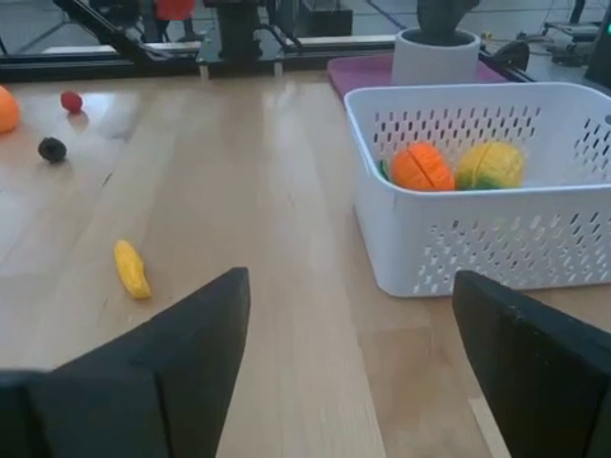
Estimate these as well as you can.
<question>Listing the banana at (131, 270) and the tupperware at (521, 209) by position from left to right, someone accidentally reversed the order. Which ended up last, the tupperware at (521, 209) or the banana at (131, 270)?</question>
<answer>the banana</answer>
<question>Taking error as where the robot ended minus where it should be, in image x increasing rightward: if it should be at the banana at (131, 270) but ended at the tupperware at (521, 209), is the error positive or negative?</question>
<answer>positive</answer>
